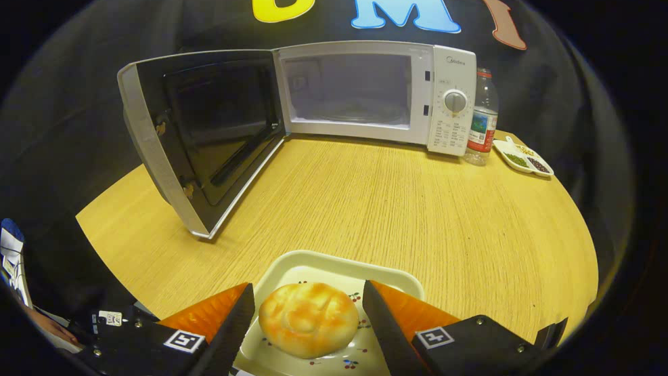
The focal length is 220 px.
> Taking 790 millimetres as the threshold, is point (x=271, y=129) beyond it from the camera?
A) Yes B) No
B
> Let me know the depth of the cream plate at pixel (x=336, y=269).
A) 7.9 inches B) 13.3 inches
A
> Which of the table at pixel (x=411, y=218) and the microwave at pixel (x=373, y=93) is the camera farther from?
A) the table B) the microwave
B
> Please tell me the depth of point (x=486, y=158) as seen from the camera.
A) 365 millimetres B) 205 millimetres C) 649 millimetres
A
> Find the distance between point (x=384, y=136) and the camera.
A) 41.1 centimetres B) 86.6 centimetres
A
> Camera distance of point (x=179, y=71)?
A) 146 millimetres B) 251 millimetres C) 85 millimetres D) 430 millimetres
A
